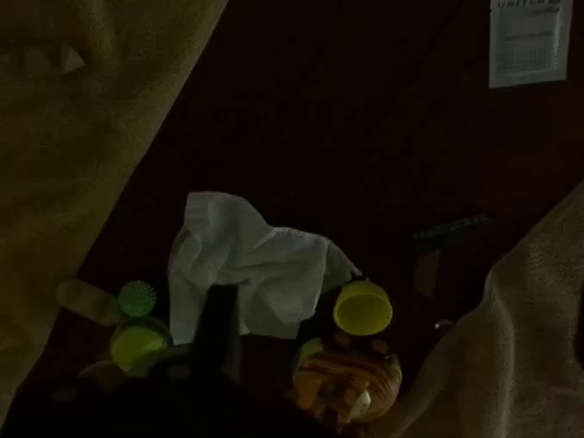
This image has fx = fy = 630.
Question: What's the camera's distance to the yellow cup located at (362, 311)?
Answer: Around 66 cm.

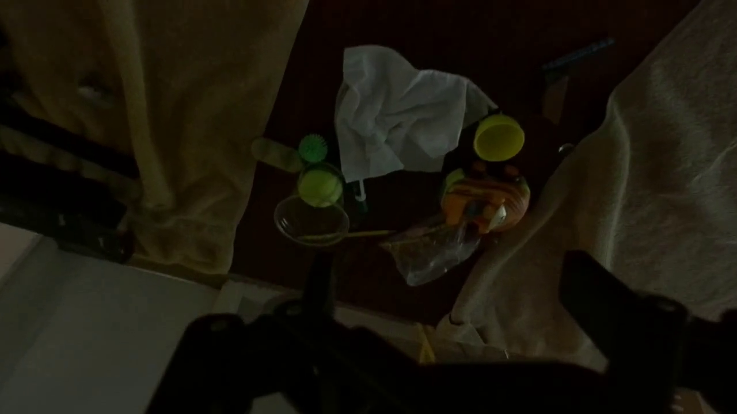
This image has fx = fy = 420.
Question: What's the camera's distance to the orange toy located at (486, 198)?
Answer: Around 56 cm.

